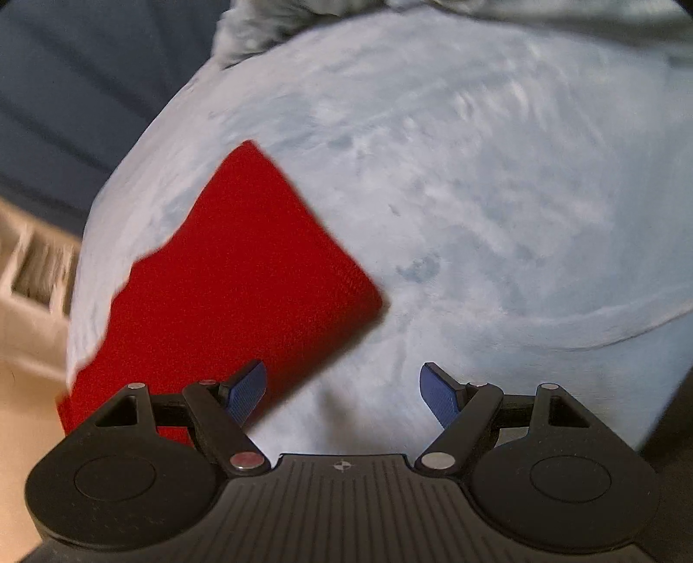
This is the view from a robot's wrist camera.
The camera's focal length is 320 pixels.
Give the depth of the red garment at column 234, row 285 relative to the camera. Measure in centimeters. It's 26.7 centimeters away.
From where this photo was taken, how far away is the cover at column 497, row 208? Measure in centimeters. The depth is 19.2 centimeters.
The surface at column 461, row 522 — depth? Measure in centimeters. It's roughly 4.0 centimeters from the lens.
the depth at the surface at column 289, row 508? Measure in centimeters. Depth: 4.5 centimeters.
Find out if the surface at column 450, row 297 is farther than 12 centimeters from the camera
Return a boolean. True
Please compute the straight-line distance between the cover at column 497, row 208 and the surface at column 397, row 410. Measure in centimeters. Close to 14.3 centimeters.
